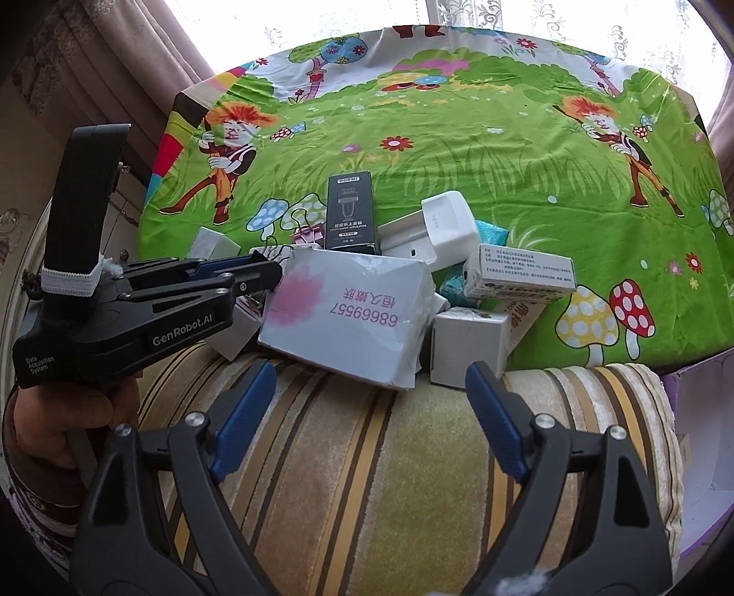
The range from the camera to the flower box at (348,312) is 5.6 in.
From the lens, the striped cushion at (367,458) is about 4.5 in away.
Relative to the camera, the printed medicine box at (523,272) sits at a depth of 6.0 in.
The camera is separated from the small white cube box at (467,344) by 5.7 in.
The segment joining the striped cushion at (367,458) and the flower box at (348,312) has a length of 2.9 in.
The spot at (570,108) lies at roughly 11.6 in from the camera.
